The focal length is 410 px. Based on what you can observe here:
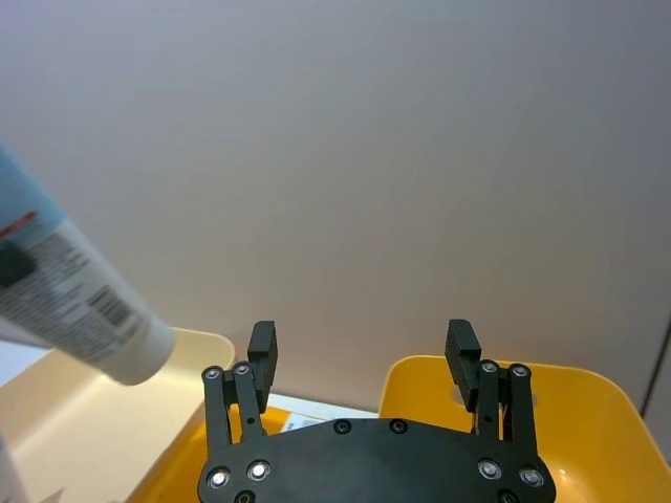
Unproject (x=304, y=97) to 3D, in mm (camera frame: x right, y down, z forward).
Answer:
(-28, -133, 355)

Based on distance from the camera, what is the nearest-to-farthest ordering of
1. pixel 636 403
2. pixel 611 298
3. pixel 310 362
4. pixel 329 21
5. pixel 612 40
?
pixel 612 40 < pixel 329 21 < pixel 611 298 < pixel 636 403 < pixel 310 362

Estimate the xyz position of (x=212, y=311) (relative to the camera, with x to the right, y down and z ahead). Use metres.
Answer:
(-0.155, 0.075, 0.510)

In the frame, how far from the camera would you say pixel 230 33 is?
1.143ft

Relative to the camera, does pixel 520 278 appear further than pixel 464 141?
Yes

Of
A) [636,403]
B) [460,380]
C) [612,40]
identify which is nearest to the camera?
[460,380]

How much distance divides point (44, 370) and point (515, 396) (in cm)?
58.5

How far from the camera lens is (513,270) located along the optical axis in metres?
0.366

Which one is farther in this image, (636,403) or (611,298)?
(636,403)

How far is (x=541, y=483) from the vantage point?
105mm

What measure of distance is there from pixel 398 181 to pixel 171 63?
23.7 cm

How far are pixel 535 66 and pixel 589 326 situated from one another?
0.753ft

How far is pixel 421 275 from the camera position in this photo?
396 mm

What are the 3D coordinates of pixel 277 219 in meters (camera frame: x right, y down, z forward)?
(-0.061, -0.033, 0.421)

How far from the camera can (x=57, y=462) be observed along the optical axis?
1.529 ft

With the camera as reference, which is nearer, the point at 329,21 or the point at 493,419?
the point at 493,419

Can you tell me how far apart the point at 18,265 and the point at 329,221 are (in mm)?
253

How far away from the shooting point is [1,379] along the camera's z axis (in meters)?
0.619

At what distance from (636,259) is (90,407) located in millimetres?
635

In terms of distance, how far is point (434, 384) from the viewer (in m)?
0.409

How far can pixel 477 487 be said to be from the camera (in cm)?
10.4

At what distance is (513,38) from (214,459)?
0.314m

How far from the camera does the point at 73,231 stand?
22.7 centimetres
